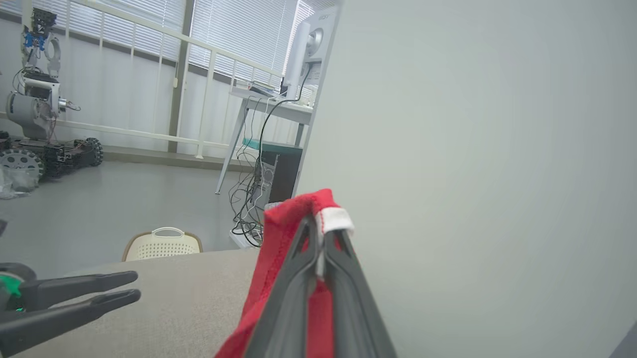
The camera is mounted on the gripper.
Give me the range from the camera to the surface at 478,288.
53.3 centimeters
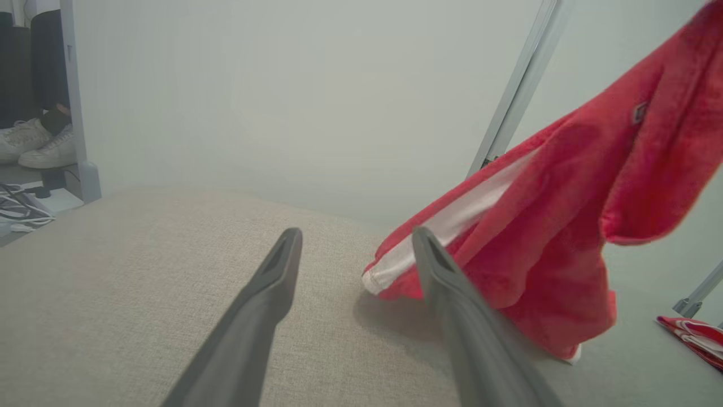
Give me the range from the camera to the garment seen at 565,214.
16.7 centimeters
